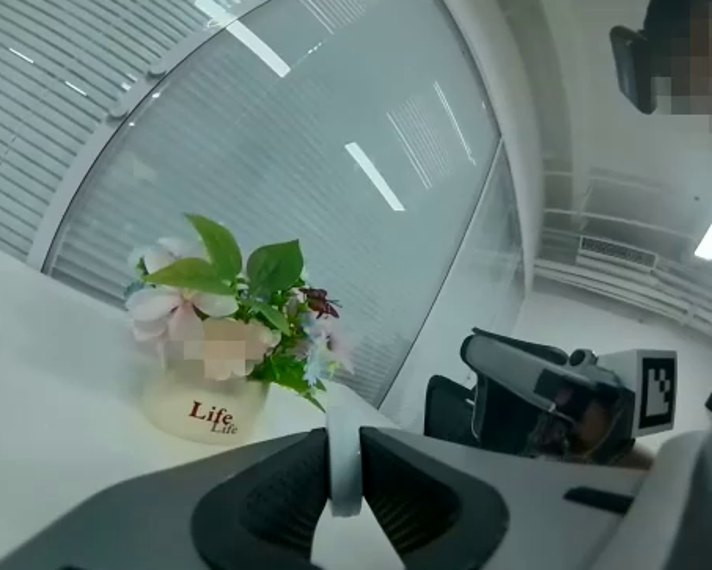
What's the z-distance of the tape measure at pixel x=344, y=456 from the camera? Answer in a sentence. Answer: The depth of the tape measure at pixel x=344, y=456 is 4 inches.
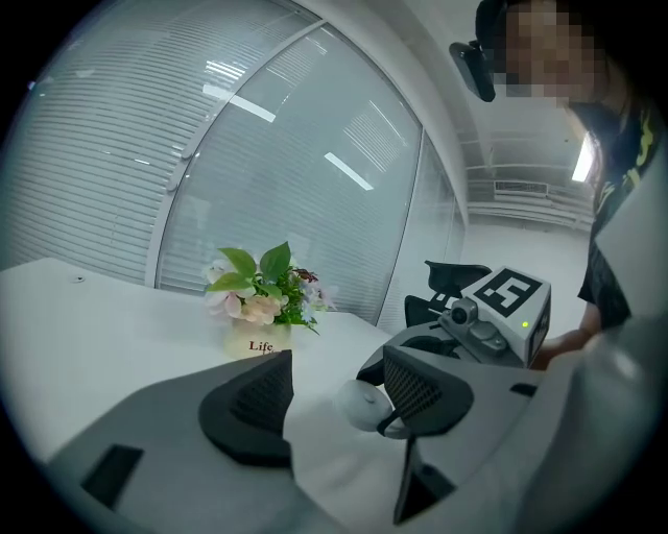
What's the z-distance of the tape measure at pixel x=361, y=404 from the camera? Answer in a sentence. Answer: The depth of the tape measure at pixel x=361, y=404 is 4 inches.
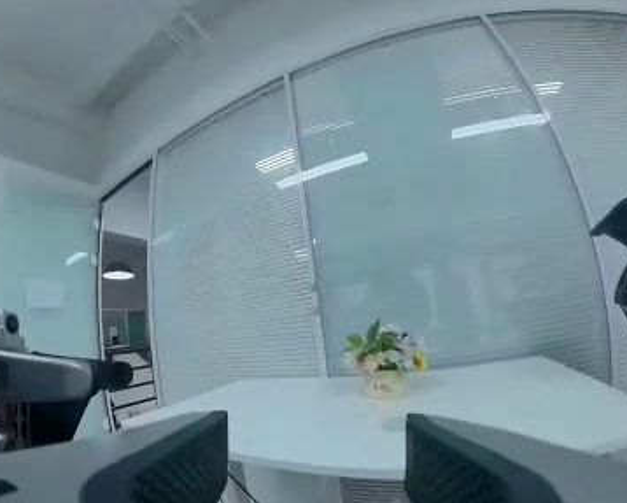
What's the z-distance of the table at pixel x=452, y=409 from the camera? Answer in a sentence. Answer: The depth of the table at pixel x=452, y=409 is 18 inches.
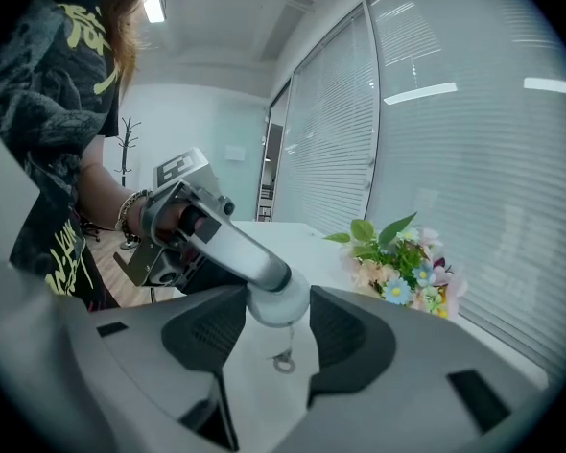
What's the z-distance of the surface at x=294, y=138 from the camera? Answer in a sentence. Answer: The depth of the surface at x=294, y=138 is 44 inches.
